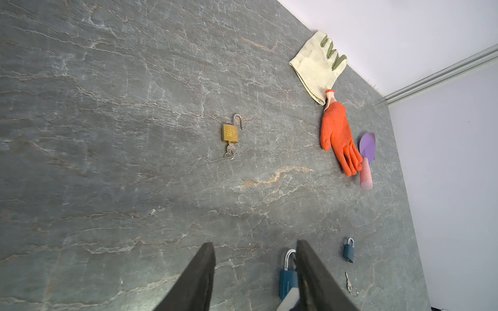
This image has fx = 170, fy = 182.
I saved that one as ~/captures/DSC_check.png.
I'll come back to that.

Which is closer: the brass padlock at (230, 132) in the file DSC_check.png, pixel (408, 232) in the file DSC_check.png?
the brass padlock at (230, 132) in the file DSC_check.png

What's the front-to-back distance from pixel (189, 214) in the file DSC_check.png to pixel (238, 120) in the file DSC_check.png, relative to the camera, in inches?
3.0 in

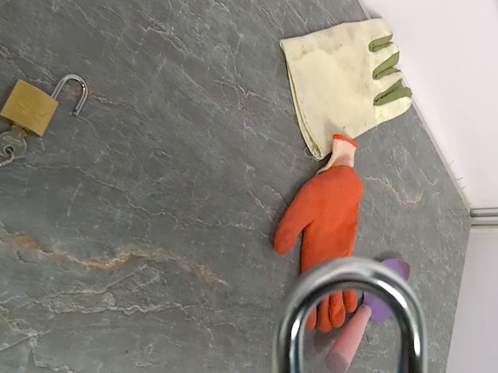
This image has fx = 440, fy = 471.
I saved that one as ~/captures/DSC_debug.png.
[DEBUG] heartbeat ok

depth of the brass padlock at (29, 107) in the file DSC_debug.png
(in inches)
11.9 in

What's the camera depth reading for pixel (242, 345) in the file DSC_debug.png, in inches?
16.3 in

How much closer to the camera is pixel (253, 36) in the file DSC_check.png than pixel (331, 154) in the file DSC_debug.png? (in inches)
5.6 in

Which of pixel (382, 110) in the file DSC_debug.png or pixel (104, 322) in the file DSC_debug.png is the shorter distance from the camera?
pixel (104, 322) in the file DSC_debug.png

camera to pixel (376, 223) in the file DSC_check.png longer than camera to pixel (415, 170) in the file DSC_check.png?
no

